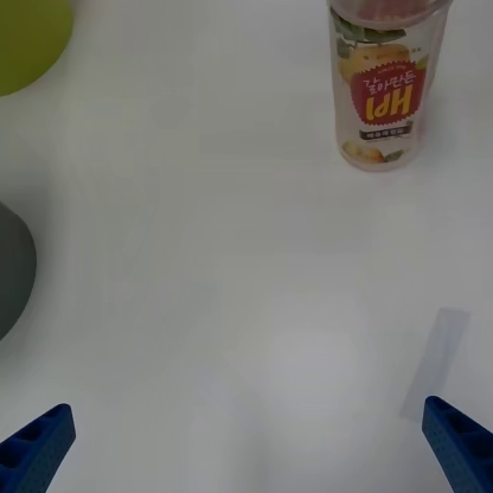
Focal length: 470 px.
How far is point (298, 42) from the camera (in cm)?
42.0
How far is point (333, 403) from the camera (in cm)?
32.4
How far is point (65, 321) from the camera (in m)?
0.390
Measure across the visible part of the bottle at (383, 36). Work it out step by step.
Physical span: about 6.1 cm
Edges: (331, 36), (442, 36)
Span in the image = 442 - 331 = 111 px
